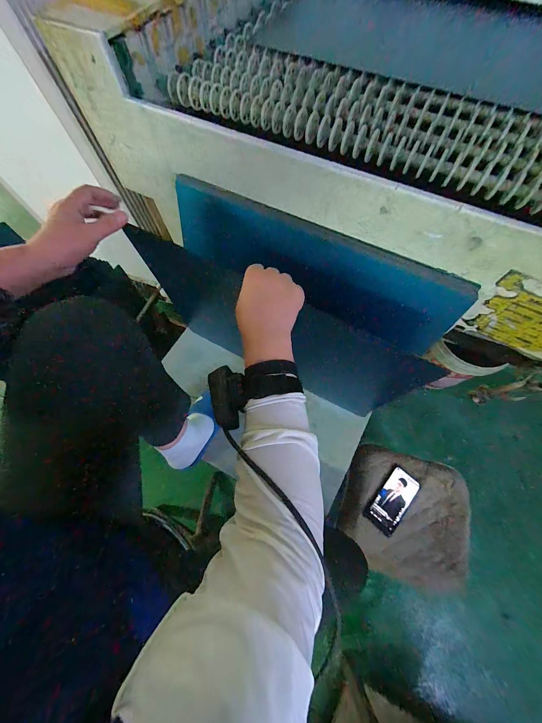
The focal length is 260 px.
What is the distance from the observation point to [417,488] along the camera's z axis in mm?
711

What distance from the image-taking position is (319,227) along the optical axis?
459mm

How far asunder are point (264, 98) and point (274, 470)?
0.562 m

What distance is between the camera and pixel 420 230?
0.374 metres

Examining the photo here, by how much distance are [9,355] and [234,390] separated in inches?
13.02

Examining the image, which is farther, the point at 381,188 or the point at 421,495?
the point at 421,495

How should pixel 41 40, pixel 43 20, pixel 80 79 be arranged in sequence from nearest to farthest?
1. pixel 43 20
2. pixel 80 79
3. pixel 41 40

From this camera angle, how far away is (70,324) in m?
0.401

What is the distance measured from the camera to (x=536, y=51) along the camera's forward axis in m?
0.510

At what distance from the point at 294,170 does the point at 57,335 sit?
17.10 inches

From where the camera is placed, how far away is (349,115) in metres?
0.401

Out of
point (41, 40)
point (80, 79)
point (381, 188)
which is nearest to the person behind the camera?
point (381, 188)

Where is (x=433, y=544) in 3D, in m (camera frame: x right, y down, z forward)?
(0.408, 0.461, 0.665)

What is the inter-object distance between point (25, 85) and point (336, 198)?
0.956m

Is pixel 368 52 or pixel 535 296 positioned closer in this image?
pixel 535 296

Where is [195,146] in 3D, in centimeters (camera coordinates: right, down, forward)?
(-12.9, -36.8, 45.3)

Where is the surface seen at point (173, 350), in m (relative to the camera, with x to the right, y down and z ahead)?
(-0.291, -0.034, 0.793)

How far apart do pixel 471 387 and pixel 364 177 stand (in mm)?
576

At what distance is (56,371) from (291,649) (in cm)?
46.2

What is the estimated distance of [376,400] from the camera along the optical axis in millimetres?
696

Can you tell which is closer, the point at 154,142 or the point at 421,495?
the point at 154,142

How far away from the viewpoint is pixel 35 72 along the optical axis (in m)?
0.674

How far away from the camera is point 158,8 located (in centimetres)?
43.1
